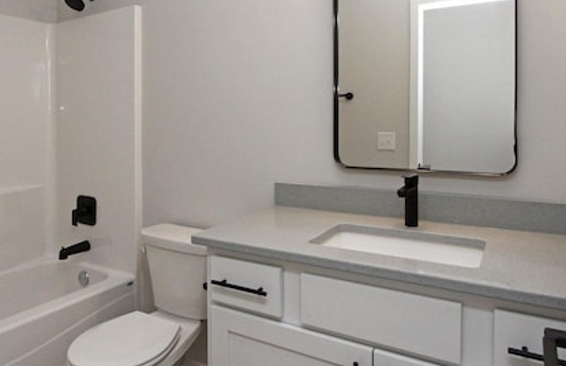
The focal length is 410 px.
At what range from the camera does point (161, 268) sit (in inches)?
75.3

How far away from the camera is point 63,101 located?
2414mm

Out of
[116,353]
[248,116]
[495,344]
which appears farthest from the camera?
[248,116]

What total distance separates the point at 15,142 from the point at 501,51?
8.04ft

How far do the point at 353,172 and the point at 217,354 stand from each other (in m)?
0.83

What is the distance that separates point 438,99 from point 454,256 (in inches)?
21.4

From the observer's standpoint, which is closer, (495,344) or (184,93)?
(495,344)

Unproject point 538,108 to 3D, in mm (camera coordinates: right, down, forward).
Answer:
(814, -245, 1398)

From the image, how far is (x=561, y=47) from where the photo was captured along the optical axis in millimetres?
1346

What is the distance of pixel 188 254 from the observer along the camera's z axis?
5.98 feet

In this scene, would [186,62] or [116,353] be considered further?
[186,62]

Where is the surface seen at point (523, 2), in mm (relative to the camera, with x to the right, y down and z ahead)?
(774, -591, 1375)

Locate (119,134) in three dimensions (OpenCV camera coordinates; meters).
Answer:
(-0.91, -0.27, 2.21)

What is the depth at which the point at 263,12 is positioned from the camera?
5.84 feet

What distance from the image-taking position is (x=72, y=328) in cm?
187

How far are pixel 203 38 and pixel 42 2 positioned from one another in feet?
4.16

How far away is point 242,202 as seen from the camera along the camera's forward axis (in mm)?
1945

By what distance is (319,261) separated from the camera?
1.16 meters

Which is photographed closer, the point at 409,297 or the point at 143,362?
the point at 409,297

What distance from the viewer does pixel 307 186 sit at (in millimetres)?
1748

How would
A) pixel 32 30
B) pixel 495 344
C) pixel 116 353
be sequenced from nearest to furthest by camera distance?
1. pixel 495 344
2. pixel 116 353
3. pixel 32 30

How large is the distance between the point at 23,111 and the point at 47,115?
14 cm

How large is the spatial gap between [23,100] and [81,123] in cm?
37
